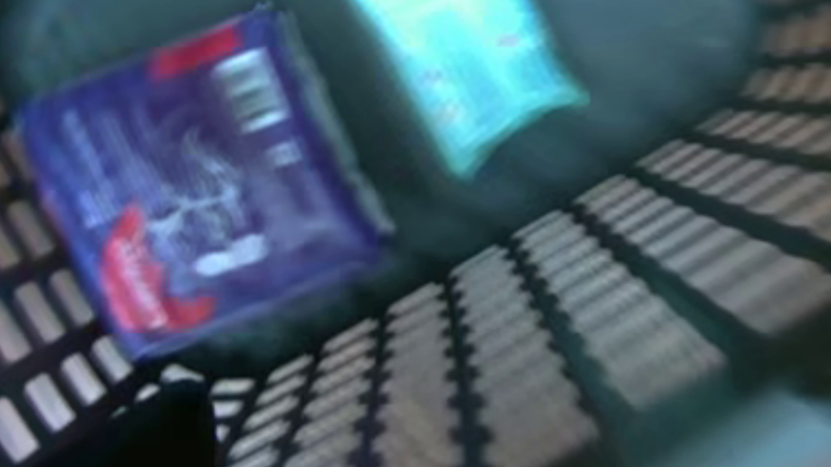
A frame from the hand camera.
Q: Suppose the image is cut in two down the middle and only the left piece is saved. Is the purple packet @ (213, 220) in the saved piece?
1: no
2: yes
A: 2
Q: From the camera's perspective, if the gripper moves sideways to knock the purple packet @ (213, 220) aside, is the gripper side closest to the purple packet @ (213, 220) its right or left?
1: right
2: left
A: 2
